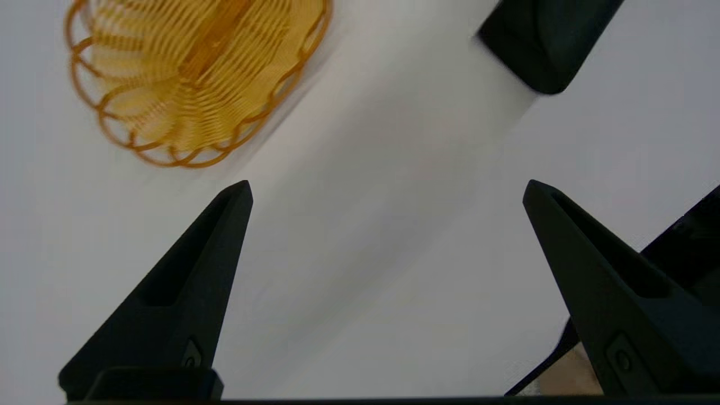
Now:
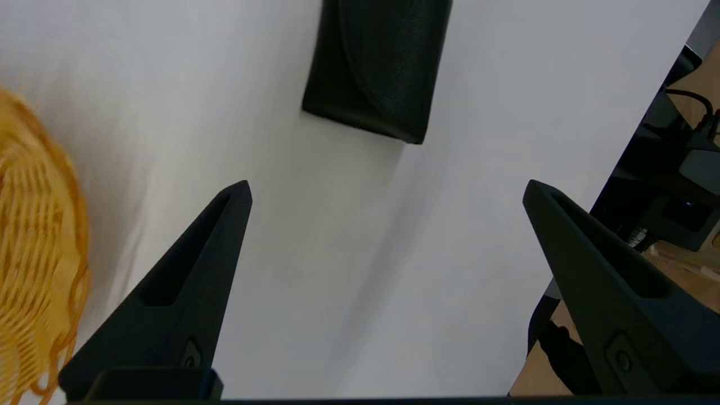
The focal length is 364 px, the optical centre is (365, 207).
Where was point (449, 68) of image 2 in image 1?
[597, 52]
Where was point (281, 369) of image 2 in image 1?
[358, 250]
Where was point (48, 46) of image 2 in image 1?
out of view
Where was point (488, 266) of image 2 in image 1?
hidden
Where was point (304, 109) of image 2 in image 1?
[478, 33]
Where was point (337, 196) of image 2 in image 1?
[469, 119]
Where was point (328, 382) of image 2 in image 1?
[387, 282]
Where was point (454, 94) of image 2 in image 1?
[592, 75]
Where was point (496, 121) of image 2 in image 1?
[615, 112]
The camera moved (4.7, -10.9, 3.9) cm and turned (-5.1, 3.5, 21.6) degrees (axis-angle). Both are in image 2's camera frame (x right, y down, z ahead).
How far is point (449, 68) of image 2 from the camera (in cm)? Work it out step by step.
In image 1: (597, 52)
Lens distortion: small
Without the rotation = (597, 52) rotated by (5.1, -3.5, -21.6) degrees = (499, -55)
Parallax in y = -55 - 68 = -123 px
Pixels from centre = -55 - 207 = -262 px
Depth = (focal length * move down - pixels from centre * move ahead) / parallax = (364 * (-10.9) - (-262) * 3.9) / (-123) = (-3967.6 - (-1021.8)) / (-123) = -2945.8 / (-123) = 23.9 cm
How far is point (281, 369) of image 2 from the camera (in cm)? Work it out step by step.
In image 1: (358, 250)
Lens distortion: small
Without the rotation = (358, 250) rotated by (5.1, -3.5, -21.6) degrees = (347, 222)
Parallax in y = 222 - 369 = -147 px
Pixels from centre = 222 - 207 = 15 px
Depth = (focal length * move down - pixels from centre * move ahead) / parallax = (364 * (-10.9) - 15 * 3.9) / (-147) = (-3967.6 - 58.5) / (-147) = -4026.1 / (-147) = 27.4 cm
